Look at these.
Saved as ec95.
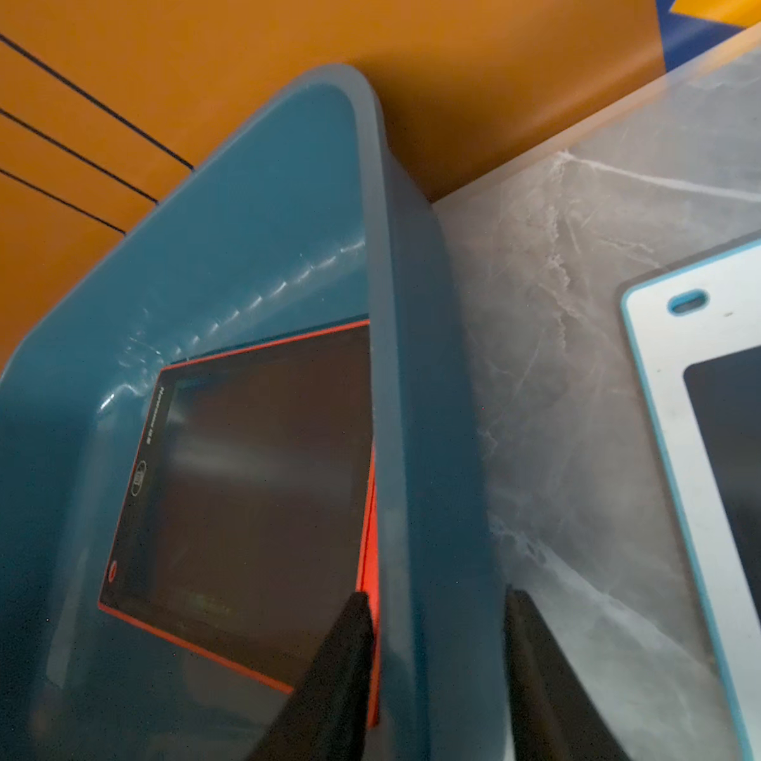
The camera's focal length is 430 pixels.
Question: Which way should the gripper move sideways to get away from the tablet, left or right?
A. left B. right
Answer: B.

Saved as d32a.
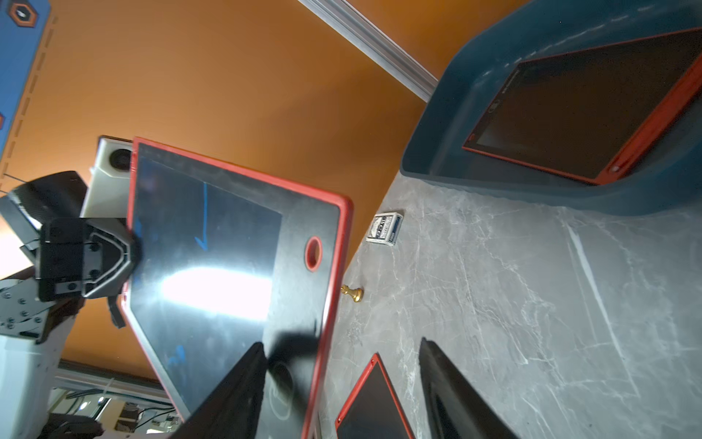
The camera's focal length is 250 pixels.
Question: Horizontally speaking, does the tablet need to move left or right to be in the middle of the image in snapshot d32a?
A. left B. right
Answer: A.

